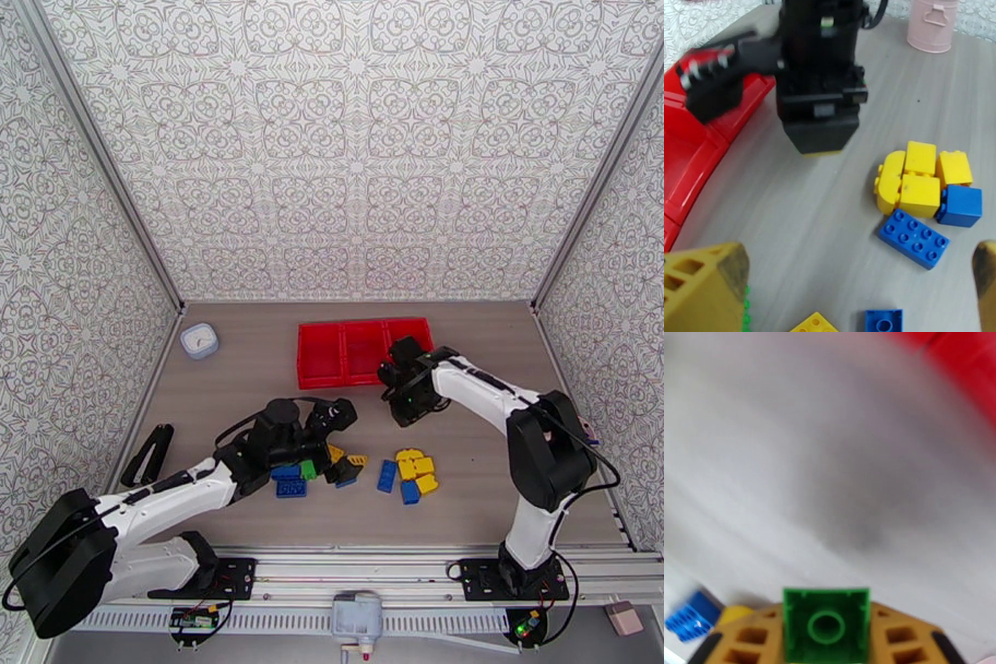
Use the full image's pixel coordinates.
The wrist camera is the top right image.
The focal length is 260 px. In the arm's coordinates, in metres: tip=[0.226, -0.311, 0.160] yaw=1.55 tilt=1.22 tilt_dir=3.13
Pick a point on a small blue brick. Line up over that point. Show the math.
Small blue brick: pixel (883, 321)
Spot straight below the gripper: (859, 300)
Error right in the image ≈ 0.020 m
Error up in the image ≈ -0.023 m
Image right, in the arm's axes = (cos(yaw), sin(yaw)) = (cos(1.55), sin(1.55)) = (0.021, 1.000)
Image up, in the arm's axes = (-sin(yaw), cos(yaw)) = (-1.000, 0.021)
Move = error right × image right + error up × image up = 0.020 × (0.021, 1.000) + (-0.023) × (-1.000, 0.021) = (0.023, 0.020) m
Goal = tip + move = (0.226, -0.311) + (0.023, 0.020) = (0.249, -0.291) m
Length of the move = √(0.023² + 0.020²) = 0.030 m
Already lined up (within 0.02 m)? 0.030 ≥ 0.02, so no
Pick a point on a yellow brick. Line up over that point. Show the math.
Yellow brick: pixel (815, 325)
Spot straight below the gripper: (859, 300)
Error right in the image ≈ -0.038 m
Error up in the image ≈ -0.027 m
Image right, in the arm's axes = (cos(yaw), sin(yaw)) = (cos(1.55), sin(1.55)) = (0.021, 1.000)
Image up, in the arm's axes = (-sin(yaw), cos(yaw)) = (-1.000, 0.021)
Move = error right × image right + error up × image up = -0.038 × (0.021, 1.000) + (-0.027) × (-1.000, 0.021) = (0.026, -0.039) m
Goal = tip + move = (0.226, -0.311) + (0.026, -0.039) = (0.252, -0.350) m
Length of the move = √(0.026² + (-0.039)²) = 0.047 m
Already lined up (within 0.02 m)? 0.047 ≥ 0.02, so no
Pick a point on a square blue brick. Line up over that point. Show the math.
Square blue brick: pixel (960, 205)
Spot straight below the gripper: (859, 300)
Error right in the image ≈ 0.099 m
Error up in the image ≈ 0.081 m
Image right, in the arm's axes = (cos(yaw), sin(yaw)) = (cos(1.55), sin(1.55)) = (0.021, 1.000)
Image up, in the arm's axes = (-sin(yaw), cos(yaw)) = (-1.000, 0.021)
Move = error right × image right + error up × image up = 0.099 × (0.021, 1.000) + 0.081 × (-1.000, 0.021) = (-0.079, 0.101) m
Goal = tip + move = (0.226, -0.311) + (-0.079, 0.101) = (0.147, -0.210) m
Length of the move = √((-0.079)² + 0.101²) = 0.128 m
Already lined up (within 0.02 m)? 0.128 ≥ 0.02, so no
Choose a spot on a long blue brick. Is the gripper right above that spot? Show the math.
Long blue brick: pixel (914, 238)
Spot straight below the gripper: (859, 300)
Error right in the image ≈ 0.052 m
Error up in the image ≈ 0.057 m
Image right, in the arm's axes = (cos(yaw), sin(yaw)) = (cos(1.55), sin(1.55)) = (0.021, 1.000)
Image up, in the arm's axes = (-sin(yaw), cos(yaw)) = (-1.000, 0.021)
Move = error right × image right + error up × image up = 0.052 × (0.021, 1.000) + 0.057 × (-1.000, 0.021) = (-0.056, 0.053) m
Goal = tip + move = (0.226, -0.311) + (-0.056, 0.053) = (0.170, -0.258) m
Length of the move = √((-0.056)² + 0.053²) = 0.077 m
Lined up (within 0.02 m)? 0.077 ≥ 0.02, so no
